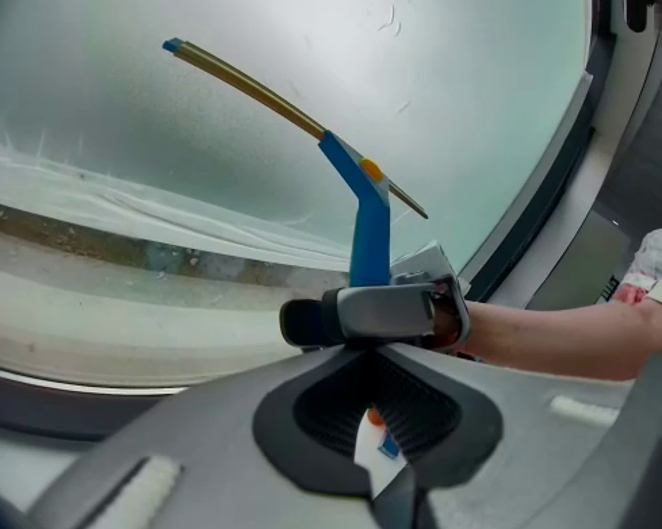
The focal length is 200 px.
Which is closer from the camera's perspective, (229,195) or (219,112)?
(219,112)

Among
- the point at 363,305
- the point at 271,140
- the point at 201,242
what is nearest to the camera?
the point at 363,305

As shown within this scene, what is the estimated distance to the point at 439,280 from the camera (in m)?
0.16

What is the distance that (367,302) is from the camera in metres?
0.09

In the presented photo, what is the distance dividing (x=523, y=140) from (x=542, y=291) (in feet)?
4.49

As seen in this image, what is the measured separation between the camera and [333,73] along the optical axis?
4.95 inches

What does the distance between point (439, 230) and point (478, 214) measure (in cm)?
19.3

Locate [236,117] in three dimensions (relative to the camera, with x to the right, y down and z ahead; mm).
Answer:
(-74, -105, 124)

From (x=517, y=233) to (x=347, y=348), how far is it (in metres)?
0.85

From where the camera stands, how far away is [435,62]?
13.9 centimetres

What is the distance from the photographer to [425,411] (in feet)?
0.21

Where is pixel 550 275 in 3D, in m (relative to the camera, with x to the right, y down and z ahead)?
(1.586, 0.132, 0.985)

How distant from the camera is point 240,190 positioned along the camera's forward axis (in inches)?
6.48

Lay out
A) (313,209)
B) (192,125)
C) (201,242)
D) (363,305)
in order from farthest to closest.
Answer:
1. (313,209)
2. (201,242)
3. (192,125)
4. (363,305)

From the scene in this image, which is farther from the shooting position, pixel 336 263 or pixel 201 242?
pixel 336 263

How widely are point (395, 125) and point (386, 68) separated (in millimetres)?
61

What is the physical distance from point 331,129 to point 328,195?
0.225 ft

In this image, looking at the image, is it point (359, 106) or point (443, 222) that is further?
point (443, 222)

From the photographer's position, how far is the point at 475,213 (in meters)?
0.44

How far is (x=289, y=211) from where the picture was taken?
7.92 inches

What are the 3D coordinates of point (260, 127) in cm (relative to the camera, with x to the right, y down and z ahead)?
(-5.8, -10.4, 13.7)

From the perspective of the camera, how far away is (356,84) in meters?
0.14
